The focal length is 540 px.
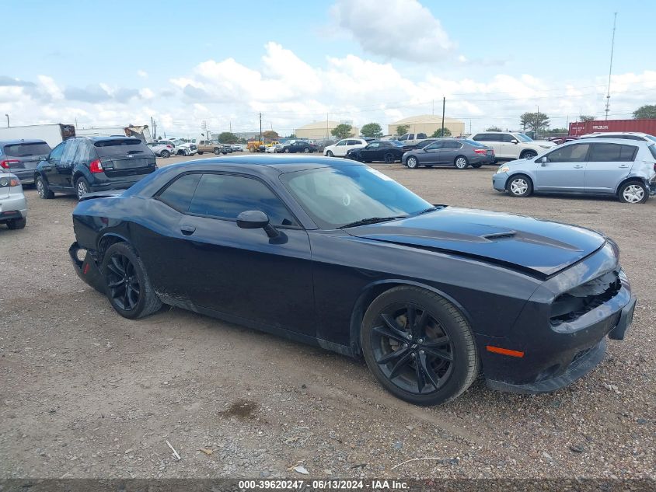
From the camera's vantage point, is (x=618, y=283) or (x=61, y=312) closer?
(x=618, y=283)

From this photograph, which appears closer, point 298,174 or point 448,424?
point 448,424

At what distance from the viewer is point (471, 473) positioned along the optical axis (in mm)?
2739

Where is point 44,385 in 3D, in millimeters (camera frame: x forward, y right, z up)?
(3821, -2010, -987)

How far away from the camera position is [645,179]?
12286 millimetres

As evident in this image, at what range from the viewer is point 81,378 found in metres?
3.91

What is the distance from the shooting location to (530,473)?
2727 mm

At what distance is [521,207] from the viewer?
480 inches

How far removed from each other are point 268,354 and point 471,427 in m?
1.70

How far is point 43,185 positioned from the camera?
14.5m

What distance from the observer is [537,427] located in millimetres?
3132

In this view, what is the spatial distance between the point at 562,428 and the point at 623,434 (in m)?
0.32

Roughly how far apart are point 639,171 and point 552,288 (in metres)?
11.4

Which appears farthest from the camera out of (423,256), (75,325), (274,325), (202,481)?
(75,325)

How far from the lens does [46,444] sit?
3073 mm

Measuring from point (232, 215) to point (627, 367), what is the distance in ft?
10.2

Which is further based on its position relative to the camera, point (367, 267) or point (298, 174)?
point (298, 174)

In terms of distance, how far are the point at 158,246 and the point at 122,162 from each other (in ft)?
27.8

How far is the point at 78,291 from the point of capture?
19.8 ft

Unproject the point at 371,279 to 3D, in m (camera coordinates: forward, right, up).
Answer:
(3.38, 0.27, -0.21)

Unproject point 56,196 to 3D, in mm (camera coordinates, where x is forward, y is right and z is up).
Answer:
(15456, -7795, 1427)

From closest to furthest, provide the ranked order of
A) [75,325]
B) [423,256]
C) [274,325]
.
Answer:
1. [423,256]
2. [274,325]
3. [75,325]

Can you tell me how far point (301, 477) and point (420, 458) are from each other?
2.11 ft
